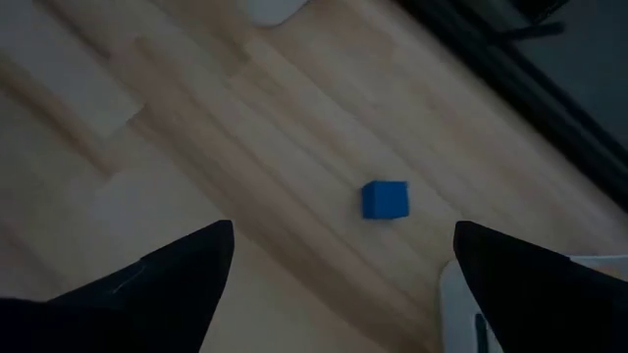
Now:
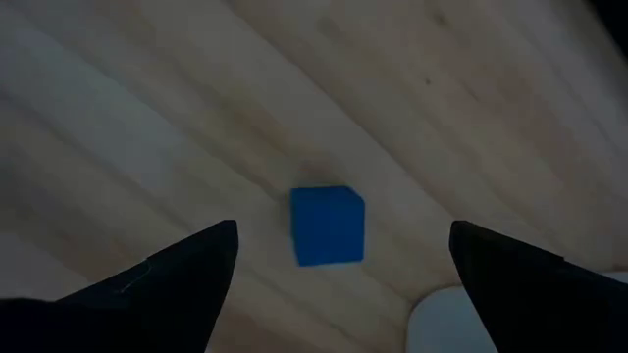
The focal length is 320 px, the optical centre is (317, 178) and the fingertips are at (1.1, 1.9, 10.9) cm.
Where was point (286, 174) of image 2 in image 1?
[358, 173]
